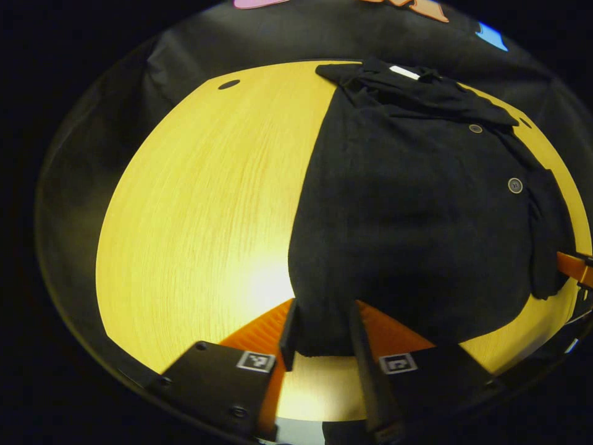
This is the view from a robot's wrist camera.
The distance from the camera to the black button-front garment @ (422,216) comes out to 132mm.
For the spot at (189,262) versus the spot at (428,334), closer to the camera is the spot at (428,334).
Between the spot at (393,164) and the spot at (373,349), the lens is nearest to the spot at (373,349).
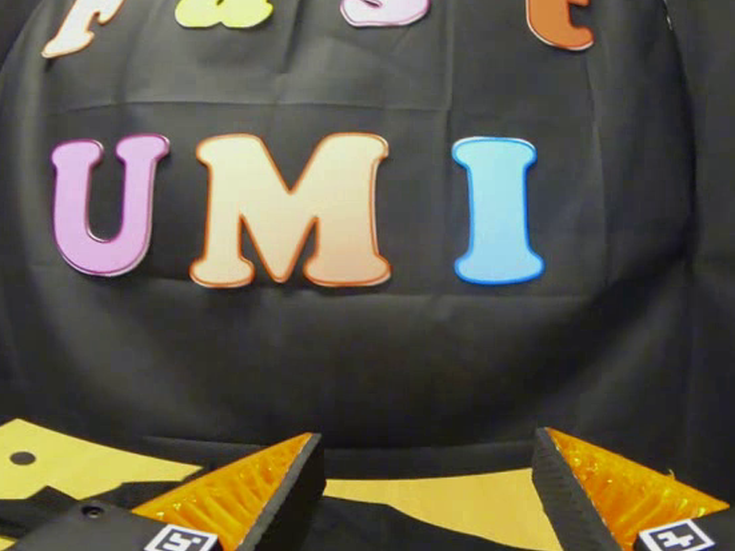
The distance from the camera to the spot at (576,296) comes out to 774mm.
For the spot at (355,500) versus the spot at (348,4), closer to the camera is the spot at (355,500).
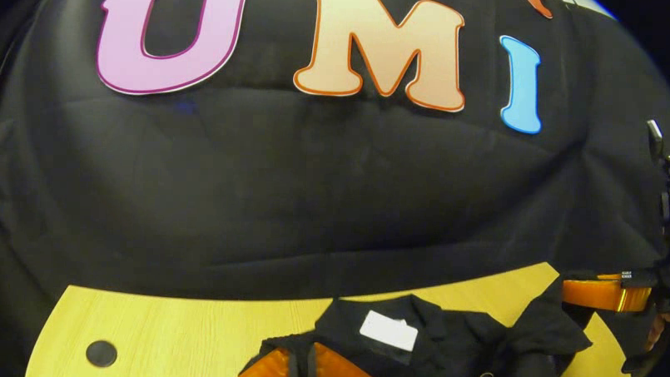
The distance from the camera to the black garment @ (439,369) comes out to 255mm.
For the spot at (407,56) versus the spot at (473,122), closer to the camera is the spot at (407,56).
